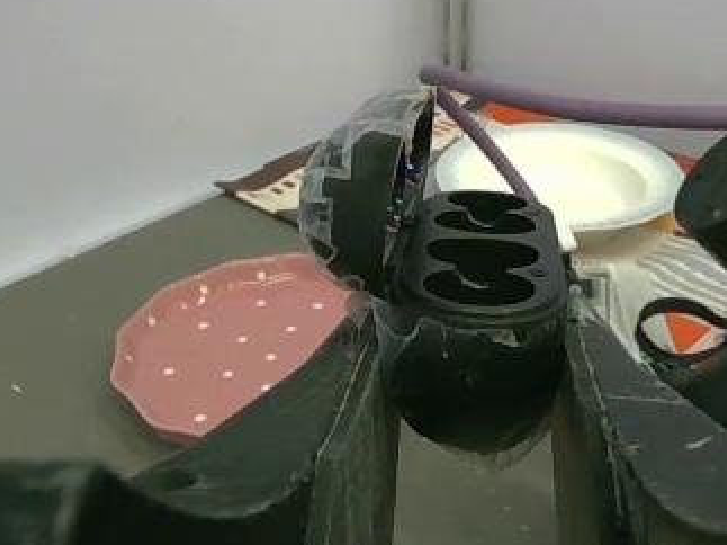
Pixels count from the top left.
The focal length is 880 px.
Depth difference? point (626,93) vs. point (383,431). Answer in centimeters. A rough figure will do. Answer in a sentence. From the viewpoint, point (626,93) is farther than point (383,431) by approximately 76 cm.
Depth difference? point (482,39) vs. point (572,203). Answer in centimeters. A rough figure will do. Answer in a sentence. From the viewpoint, point (482,39) is farther than point (572,203) by approximately 24 cm.
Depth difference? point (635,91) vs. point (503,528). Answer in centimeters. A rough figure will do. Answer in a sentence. From the viewpoint, point (635,91) is farther than point (503,528) by approximately 39 cm.
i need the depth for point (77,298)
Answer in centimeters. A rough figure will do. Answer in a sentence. The distance between the lens and point (77,298) is 68 cm.
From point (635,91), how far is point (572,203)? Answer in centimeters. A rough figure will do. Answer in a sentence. The Euclidean distance from point (635,91) to point (572,203) measures 20 cm.
